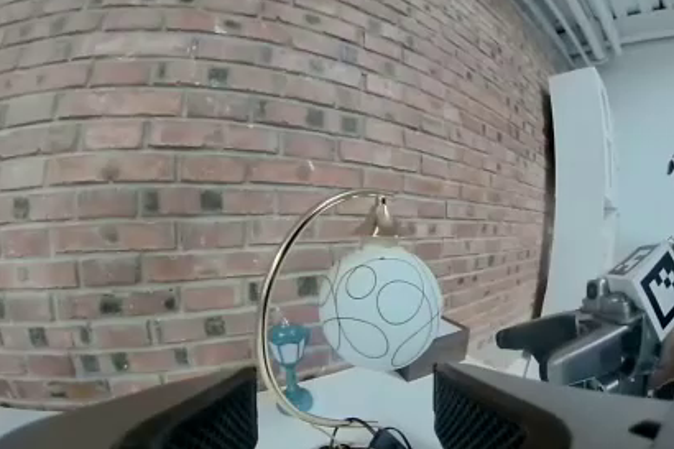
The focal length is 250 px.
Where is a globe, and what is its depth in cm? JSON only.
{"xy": [380, 295], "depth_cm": 21.0}
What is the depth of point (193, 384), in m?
0.067
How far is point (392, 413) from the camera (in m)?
0.436
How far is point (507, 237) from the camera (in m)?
0.898
